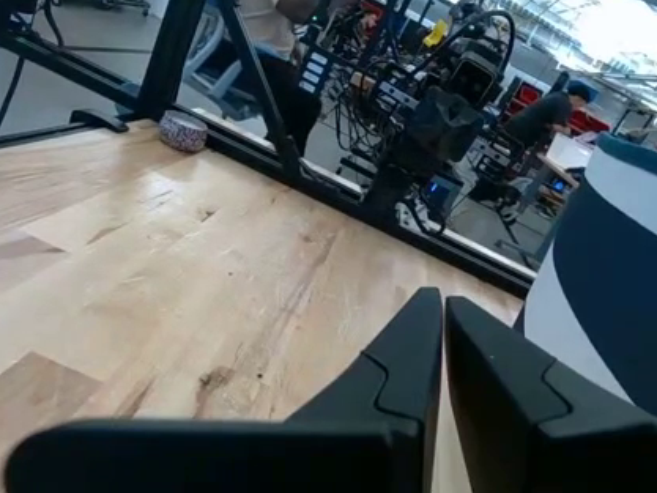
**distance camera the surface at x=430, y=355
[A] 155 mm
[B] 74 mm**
B

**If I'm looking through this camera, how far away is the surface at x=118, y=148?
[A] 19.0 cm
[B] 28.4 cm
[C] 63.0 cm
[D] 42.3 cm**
C

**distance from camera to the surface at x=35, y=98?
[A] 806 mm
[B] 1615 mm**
A

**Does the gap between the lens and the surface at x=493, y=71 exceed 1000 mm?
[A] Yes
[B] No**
B

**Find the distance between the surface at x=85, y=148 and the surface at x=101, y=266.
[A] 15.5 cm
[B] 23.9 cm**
B

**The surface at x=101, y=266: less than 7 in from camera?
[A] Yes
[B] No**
B

